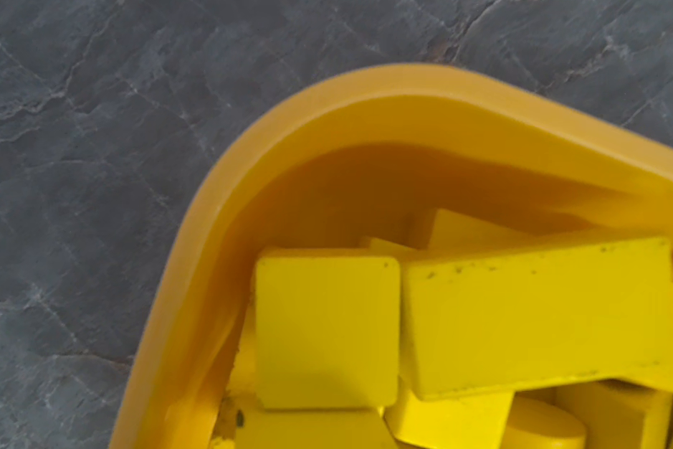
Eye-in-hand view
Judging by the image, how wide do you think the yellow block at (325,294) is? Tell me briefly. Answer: I'd say 3.1 centimeters.
